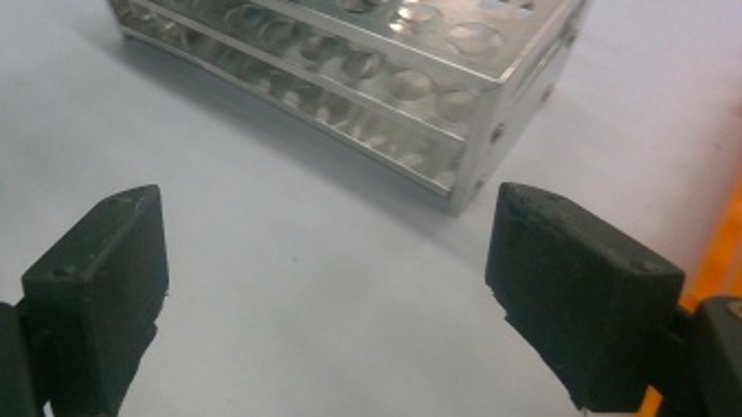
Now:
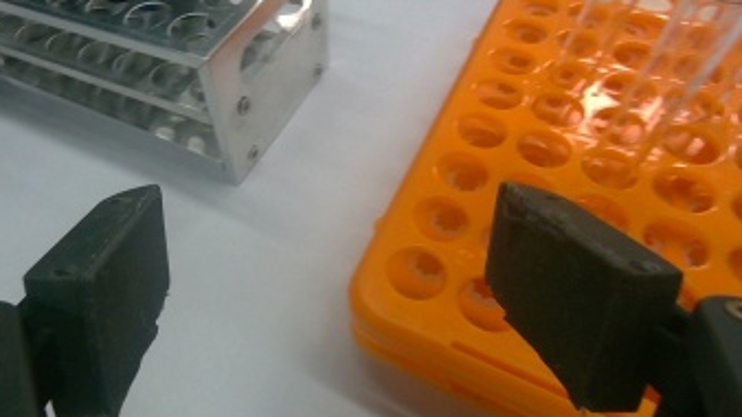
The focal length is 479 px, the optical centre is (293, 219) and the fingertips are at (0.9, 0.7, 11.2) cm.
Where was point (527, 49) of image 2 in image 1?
out of view
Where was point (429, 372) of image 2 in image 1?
out of view
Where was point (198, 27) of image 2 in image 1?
[478, 39]
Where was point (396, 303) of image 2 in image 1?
out of view
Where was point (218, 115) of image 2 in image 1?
[477, 143]
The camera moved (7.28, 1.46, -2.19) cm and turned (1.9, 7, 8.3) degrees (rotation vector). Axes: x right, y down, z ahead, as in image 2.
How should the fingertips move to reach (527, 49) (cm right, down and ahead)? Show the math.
In image 1: out of view, so can't triangulate
Depth: about 20.2 cm
Right of the camera = (x - centre x) * depth / focal length = (527 - 293) * 20.2 / 479 = 9.9 cm
Down from the camera = (y - centre y) * depth / focal length = (49 - 219) * 20.2 / 479 = -7.2 cm
From the fingertips = (right, down, depth) - fingertips = (9.9, -7.2, 20.2) - (0.9, 0.7, 11.2) = (9.0, -7.9, 9.0) cm
Between the fingers? no
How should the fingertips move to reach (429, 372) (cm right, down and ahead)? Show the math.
In image 1: out of view, so can't triangulate
Depth: about 15.1 cm
Right of the camera = (x - centre x) * depth / focal length = (429 - 293) * 15.1 / 479 = 4.3 cm
Down from the camera = (y - centre y) * depth / focal length = (372 - 219) * 15.1 / 479 = 4.8 cm
From the fingertips = (right, down, depth) - fingertips = (4.3, 4.8, 15.1) - (0.9, 0.7, 11.2) = (3.4, 4.1, 3.9) cm
Between the fingers? no
